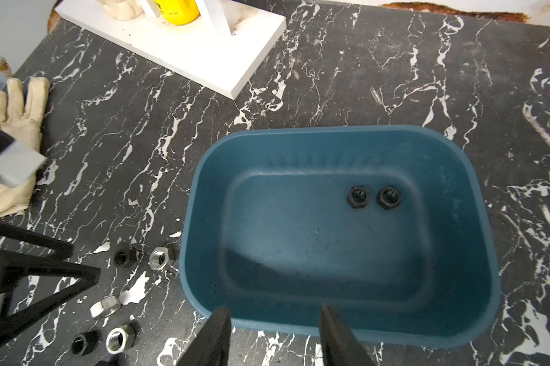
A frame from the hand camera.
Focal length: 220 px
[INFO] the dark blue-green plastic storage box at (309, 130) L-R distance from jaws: right 31 millimeters
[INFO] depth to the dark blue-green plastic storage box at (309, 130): 209 millimeters
